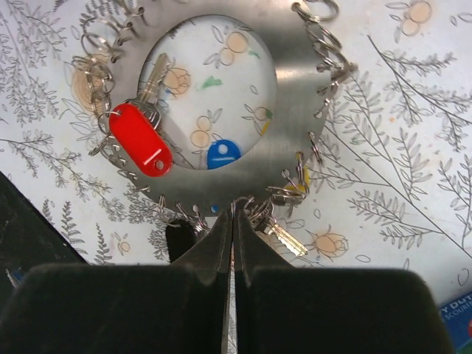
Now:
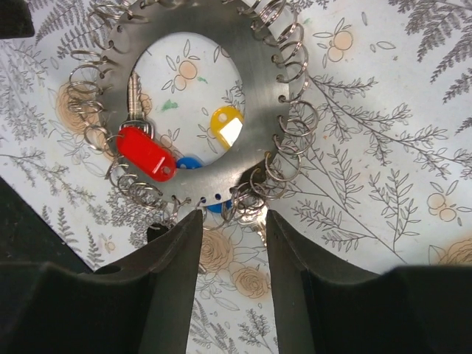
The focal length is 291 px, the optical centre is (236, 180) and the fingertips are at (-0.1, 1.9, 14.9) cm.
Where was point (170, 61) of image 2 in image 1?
[217, 32]
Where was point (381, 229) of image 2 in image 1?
[449, 223]
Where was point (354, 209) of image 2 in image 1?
[419, 200]
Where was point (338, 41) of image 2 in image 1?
[415, 13]
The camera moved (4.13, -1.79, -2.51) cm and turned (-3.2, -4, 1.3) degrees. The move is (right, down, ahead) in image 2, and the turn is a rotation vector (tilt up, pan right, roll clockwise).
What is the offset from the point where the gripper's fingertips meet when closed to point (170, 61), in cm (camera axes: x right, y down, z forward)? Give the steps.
Same point in image 1: (217, 32)
Lens distortion: small
With the camera's turn undone = (217, 32) rotated by (3.2, 4, -1.3) degrees = (233, 12)
Disparity in x = 233 - 170 = 63 px
Pixels from centre = 233 - 236 = -3 px
Depth = (focal length * move right - pixels from centre * move ahead) / disparity = (291 * 4.13 - (-3) * (-2.51)) / 63 = (1201.83 - 7.53) / 63 = 1194.3 / 63 = 19.0 cm
Right of the camera = (x - centre x) * depth / focal length = (170 - 236) * 19.0 / 291 = -4.3 cm
Down from the camera = (y - centre y) * depth / focal length = (61 - 180) * 19.0 / 291 = -7.8 cm
Offset = (right, down, depth) - fingertips = (-4.3, -7.8, 19.0) - (-0.1, 1.9, 14.9) = (-4.2, -9.7, 4.1) cm
Between the fingers? no
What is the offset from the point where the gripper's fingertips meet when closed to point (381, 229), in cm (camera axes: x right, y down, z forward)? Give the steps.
Same point in image 1: (449, 223)
Lens distortion: small
With the camera's turn undone = (449, 223) rotated by (3.2, 4, -1.3) degrees = (481, 203)
Disparity in x = 481 - 381 = 100 px
Pixels from centre = 481 - 236 = 245 px
Depth = (focal length * move right - pixels from centre * move ahead) / disparity = (291 * 4.13 - 245 * (-2.51)) / 100 = (1201.83 - (-614.95)) / 100 = 1816.78 / 100 = 18.2 cm
Right of the camera = (x - centre x) * depth / focal length = (381 - 236) * 18.2 / 291 = 9.1 cm
Down from the camera = (y - centre y) * depth / focal length = (229 - 180) * 18.2 / 291 = 3.1 cm
Offset = (right, down, depth) - fingertips = (9.1, 3.1, 18.2) - (-0.1, 1.9, 14.9) = (9.2, 1.2, 3.3) cm
Between the fingers? no
